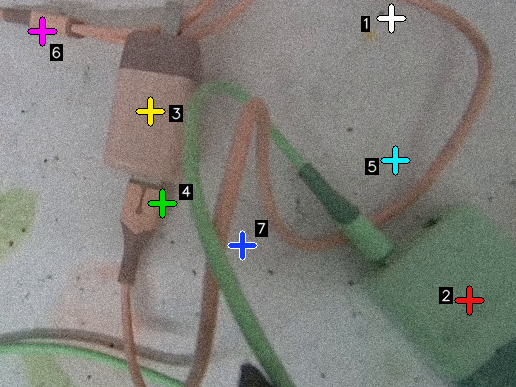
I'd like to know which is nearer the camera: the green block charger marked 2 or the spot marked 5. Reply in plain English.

Of the two, the green block charger marked 2 and the spot marked 5, the one nearest the camera is the green block charger marked 2.

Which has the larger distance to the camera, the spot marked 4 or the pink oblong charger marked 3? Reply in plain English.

Of the spot marked 4 and the pink oblong charger marked 3, the one farther from the camera is the spot marked 4.

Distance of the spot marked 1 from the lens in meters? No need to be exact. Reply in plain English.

Seen from the camera, the spot marked 1 lies at a depth of 0.20 m.

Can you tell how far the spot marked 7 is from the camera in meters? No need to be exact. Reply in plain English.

The spot marked 7 lies at roughly 0.19 m from the camera.

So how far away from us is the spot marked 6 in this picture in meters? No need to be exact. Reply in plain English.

The camera is separated from the spot marked 6 by 0.17 m.

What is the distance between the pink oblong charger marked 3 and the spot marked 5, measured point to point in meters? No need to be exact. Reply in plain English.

The segment joining the pink oblong charger marked 3 and the spot marked 5 has a length of 0.10 m.

